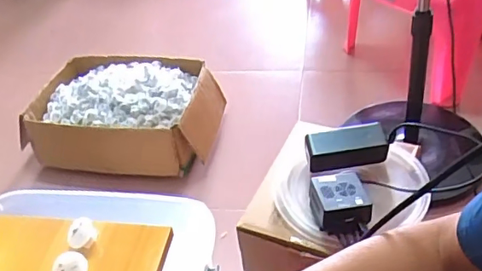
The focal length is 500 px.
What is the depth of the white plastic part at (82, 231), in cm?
55.2
